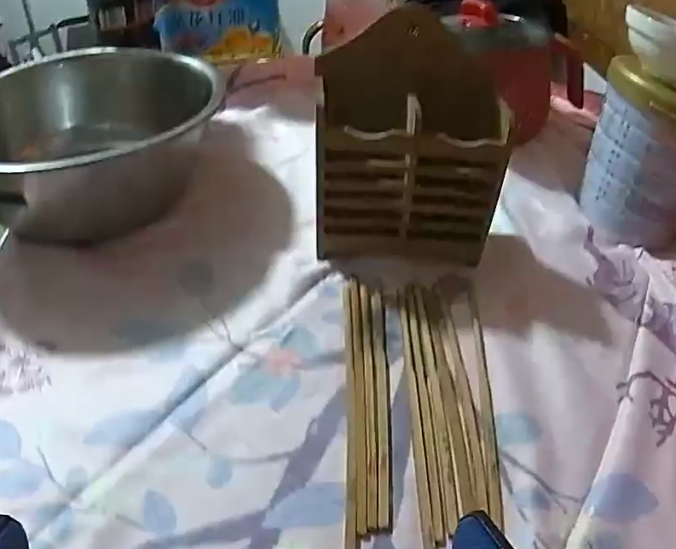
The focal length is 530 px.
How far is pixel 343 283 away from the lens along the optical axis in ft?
1.372

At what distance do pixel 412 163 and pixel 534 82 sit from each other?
10.76 inches

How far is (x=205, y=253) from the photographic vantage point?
1.424ft

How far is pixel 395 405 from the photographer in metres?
0.339

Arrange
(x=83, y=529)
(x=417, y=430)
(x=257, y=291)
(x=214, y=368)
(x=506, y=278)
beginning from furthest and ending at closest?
(x=506, y=278)
(x=257, y=291)
(x=214, y=368)
(x=417, y=430)
(x=83, y=529)

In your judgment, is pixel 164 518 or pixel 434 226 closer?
pixel 164 518

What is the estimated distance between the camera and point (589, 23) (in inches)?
38.81

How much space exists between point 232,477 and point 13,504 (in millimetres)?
142

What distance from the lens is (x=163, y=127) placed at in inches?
21.24

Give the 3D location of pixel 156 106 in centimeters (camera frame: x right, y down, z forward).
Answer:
(-19.0, -19.2, 53.5)

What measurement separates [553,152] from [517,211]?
0.150 m

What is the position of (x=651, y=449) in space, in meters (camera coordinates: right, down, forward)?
(0.239, 0.114, 0.324)

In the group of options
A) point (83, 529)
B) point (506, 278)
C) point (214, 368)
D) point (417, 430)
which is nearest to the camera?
point (83, 529)

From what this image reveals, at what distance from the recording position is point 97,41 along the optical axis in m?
0.530

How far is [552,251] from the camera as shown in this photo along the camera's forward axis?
18.80 inches

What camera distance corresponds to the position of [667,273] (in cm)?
47.2

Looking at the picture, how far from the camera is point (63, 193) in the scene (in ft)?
1.183

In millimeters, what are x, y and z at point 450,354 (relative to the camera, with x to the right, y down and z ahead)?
(83, 56, 375)

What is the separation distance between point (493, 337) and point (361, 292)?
108 millimetres

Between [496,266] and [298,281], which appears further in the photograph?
[496,266]

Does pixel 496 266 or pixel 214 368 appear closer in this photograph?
pixel 214 368

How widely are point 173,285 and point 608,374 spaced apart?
355mm

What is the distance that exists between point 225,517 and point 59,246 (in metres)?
0.292
